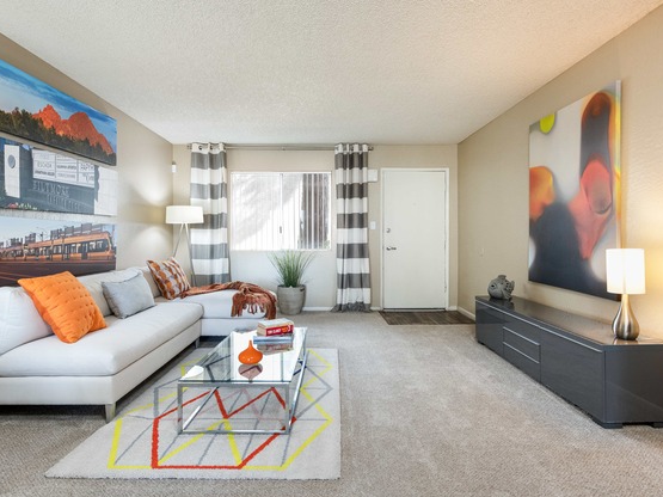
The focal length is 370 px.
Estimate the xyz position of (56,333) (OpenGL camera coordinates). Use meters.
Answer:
(-1.75, -0.54, -2.30)

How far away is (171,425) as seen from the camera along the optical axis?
2.14 metres

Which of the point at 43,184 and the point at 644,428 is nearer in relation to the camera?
the point at 644,428

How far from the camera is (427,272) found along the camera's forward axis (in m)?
5.60

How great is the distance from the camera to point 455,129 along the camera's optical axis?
4788mm

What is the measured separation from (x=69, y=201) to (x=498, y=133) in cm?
443

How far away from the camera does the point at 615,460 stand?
187cm

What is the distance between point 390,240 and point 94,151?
3.86 metres

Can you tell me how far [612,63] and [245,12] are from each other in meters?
2.53

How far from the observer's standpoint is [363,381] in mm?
2839

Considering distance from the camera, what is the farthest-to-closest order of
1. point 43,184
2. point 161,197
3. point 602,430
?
point 161,197
point 43,184
point 602,430

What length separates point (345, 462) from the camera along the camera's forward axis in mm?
1816

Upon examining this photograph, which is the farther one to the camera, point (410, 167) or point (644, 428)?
point (410, 167)

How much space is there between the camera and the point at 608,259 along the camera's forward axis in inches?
90.9

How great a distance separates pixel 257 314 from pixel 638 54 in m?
3.67

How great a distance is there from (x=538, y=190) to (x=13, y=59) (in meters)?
4.35

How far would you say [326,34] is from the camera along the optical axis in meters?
2.50

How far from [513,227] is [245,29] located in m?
3.21

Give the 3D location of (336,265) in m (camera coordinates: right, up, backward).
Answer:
(0.07, -0.26, -5.52)

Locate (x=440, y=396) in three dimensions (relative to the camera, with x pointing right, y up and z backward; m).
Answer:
(0.76, -1.03, -2.60)

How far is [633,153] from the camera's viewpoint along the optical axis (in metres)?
2.47

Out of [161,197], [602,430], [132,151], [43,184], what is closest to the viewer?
[602,430]
